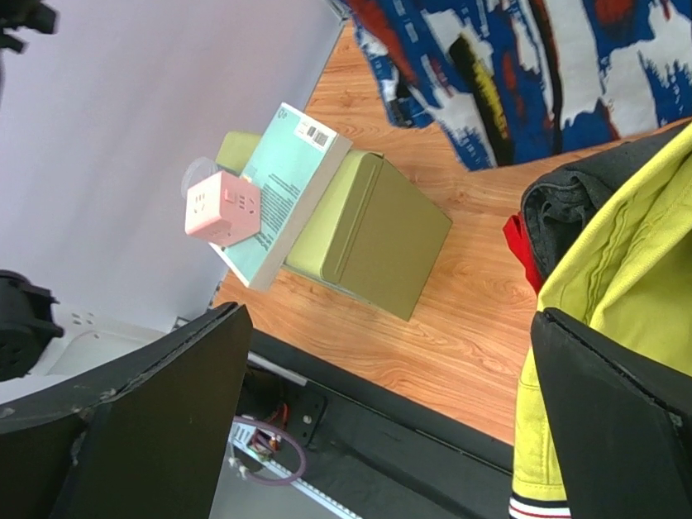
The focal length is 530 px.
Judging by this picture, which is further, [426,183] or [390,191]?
[426,183]

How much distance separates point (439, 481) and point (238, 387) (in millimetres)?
524

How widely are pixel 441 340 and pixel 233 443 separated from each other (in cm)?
35.7

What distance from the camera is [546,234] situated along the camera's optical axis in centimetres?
34.2

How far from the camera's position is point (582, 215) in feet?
1.017

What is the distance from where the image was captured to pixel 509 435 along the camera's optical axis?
0.571 metres

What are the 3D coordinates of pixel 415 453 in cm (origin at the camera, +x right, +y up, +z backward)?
(8.3, -22.9, -62.9)

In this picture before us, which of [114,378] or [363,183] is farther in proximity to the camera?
[363,183]

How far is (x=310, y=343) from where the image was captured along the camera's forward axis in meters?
0.802

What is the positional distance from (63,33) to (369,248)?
574mm

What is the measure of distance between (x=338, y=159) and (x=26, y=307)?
337mm

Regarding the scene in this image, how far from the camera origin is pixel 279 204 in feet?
1.993

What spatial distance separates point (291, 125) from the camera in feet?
2.070

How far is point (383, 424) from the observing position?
0.672 metres

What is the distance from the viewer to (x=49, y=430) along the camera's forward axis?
6.7 centimetres

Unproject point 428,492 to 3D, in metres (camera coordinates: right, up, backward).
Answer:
(0.094, -0.263, -0.601)

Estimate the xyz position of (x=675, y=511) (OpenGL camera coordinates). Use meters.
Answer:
(0.045, -0.034, -0.069)

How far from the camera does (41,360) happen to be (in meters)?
0.521

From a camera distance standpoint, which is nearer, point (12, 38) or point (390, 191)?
point (12, 38)

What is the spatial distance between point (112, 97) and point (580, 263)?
825 millimetres

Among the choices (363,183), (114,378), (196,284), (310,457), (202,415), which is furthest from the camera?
(196,284)

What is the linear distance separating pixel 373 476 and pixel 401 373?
5.04 inches

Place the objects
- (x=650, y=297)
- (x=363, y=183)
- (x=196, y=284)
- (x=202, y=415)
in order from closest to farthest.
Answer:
(x=202, y=415) → (x=650, y=297) → (x=363, y=183) → (x=196, y=284)
